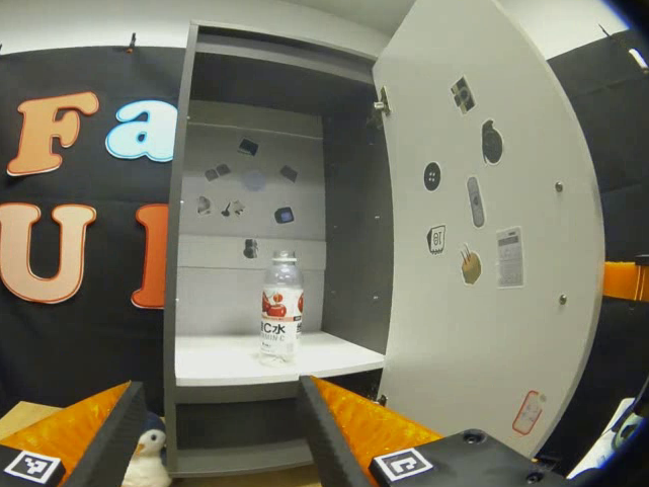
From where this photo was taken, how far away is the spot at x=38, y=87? 594 mm
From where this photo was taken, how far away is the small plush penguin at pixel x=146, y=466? 352 mm
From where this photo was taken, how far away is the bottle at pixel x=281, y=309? 464 mm
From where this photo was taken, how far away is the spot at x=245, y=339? 621 mm
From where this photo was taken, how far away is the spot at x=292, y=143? 774 mm
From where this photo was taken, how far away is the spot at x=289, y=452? 452 mm
